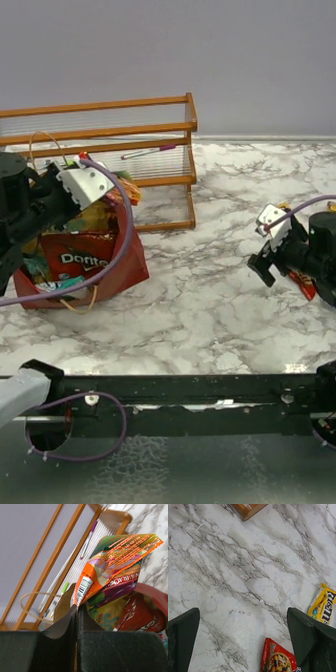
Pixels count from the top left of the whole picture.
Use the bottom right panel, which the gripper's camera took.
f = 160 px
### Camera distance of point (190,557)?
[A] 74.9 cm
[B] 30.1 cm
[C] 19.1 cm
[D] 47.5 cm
B

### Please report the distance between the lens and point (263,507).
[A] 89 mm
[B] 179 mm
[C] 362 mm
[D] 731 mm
C

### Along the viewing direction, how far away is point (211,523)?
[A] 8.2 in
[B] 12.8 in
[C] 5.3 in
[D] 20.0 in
B

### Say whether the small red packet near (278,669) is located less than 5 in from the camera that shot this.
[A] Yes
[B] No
B

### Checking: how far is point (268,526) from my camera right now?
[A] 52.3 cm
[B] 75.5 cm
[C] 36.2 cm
C

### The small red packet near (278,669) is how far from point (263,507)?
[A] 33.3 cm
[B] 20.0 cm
A

